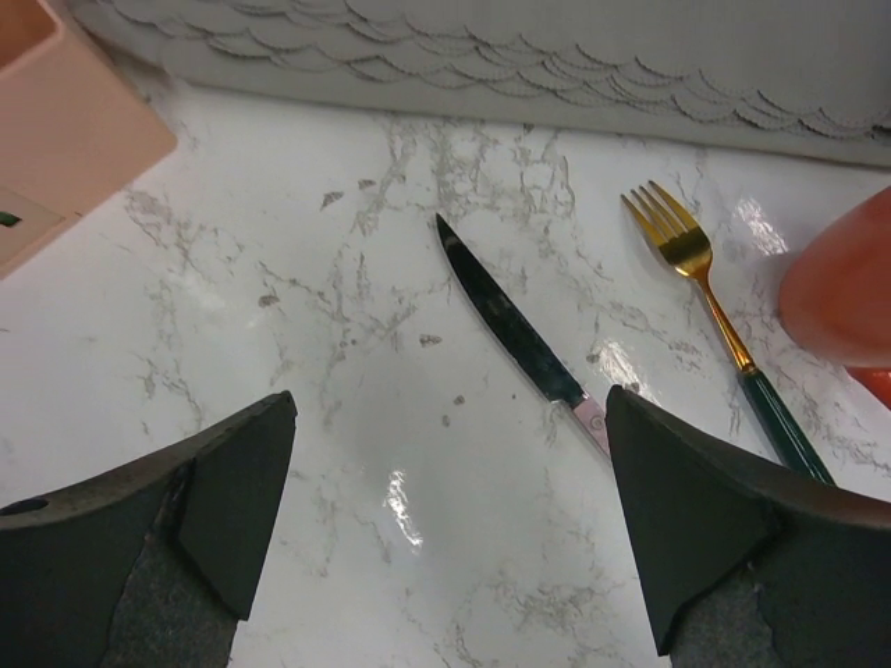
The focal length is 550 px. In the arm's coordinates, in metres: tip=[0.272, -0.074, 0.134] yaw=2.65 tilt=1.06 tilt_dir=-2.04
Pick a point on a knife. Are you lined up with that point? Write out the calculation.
Knife: pixel (522, 337)
Spot straight below the gripper: (459, 417)
Offset right in the image ≈ 0.032 m
Offset up in the image ≈ 0.040 m
Image right, in the arm's axes = (cos(yaw), sin(yaw)) = (cos(2.65), sin(2.65)) = (-0.882, 0.472)
Image up, in the arm's axes = (-sin(yaw), cos(yaw)) = (-0.472, -0.882)
Move = offset right × image right + offset up × image up = 0.032 × (-0.882, 0.472) + 0.040 × (-0.472, -0.882) = (-0.047, -0.020) m
Goal = tip + move = (0.272, -0.074) + (-0.047, -0.020) = (0.225, -0.094) m
Distance to move = √((-0.047)² + (-0.020)²) = 0.051 m
Lined up (within 0.02 m)? 0.051 ≥ 0.02, so no
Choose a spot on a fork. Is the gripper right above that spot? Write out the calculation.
Fork: pixel (687, 252)
Spot straight below the gripper: (459, 417)
Offset right in the image ≈ 0.115 m
Offset up in the image ≈ 0.081 m
Image right, in the arm's axes = (cos(yaw), sin(yaw)) = (cos(2.65), sin(2.65)) = (-0.882, 0.472)
Image up, in the arm's axes = (-sin(yaw), cos(yaw)) = (-0.472, -0.882)
Move = offset right × image right + offset up × image up = 0.115 × (-0.882, 0.472) + 0.081 × (-0.472, -0.882) = (-0.140, -0.017) m
Goal = tip + move = (0.272, -0.074) + (-0.140, -0.017) = (0.132, -0.091) m
Distance to move = √((-0.140)² + (-0.017)²) = 0.141 m
Lined up (within 0.02 m)? 0.141 ≥ 0.02, so no
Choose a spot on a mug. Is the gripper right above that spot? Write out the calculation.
Mug: pixel (842, 285)
Spot straight below the gripper: (459, 417)
Offset right in the image ≈ 0.162 m
Offset up in the image ≈ 0.052 m
Image right, in the arm's axes = (cos(yaw), sin(yaw)) = (cos(2.65), sin(2.65)) = (-0.882, 0.472)
Image up, in the arm's axes = (-sin(yaw), cos(yaw)) = (-0.472, -0.882)
Move = offset right × image right + offset up × image up = 0.162 × (-0.882, 0.472) + 0.052 × (-0.472, -0.882) = (-0.167, 0.031) m
Goal = tip + move = (0.272, -0.074) + (-0.167, 0.031) = (0.105, -0.043) m
Distance to move = √((-0.167)² + 0.031²) = 0.170 m
Lined up (within 0.02 m)? 0.170 ≥ 0.02, so no
